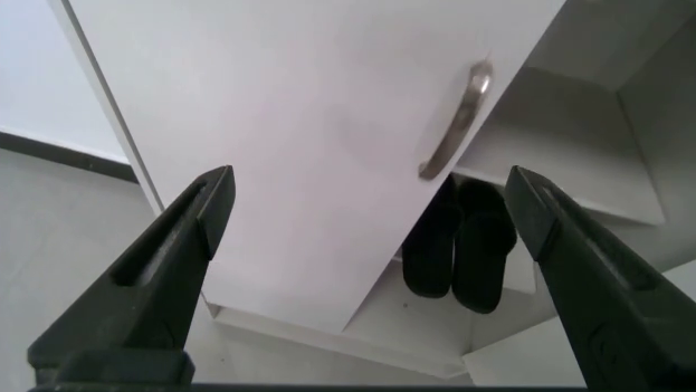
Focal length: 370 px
How far does pixel x=542, y=165 lie from the point of view of this shot?
(a) 33.0 inches (b) 5.4 inches (c) 18.1 inches (d) 9.9 inches
=> c
depth from camera for pixel x=78, y=225
(a) 22.2 inches (b) 13.3 inches (c) 36.9 inches
=> c
At what distance from the camera does pixel x=626, y=86 appear?
(a) 12.3 inches (b) 4.9 inches (c) 19.6 inches (d) 7.7 inches
=> c
